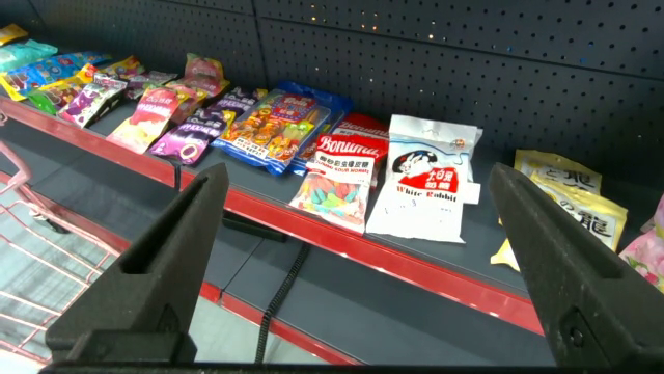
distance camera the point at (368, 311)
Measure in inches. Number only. 33.6
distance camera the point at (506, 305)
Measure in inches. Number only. 17.5
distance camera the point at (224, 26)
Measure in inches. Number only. 29.2
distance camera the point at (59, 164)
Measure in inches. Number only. 49.3
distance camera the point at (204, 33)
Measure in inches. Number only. 30.8
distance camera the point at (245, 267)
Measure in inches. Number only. 37.4
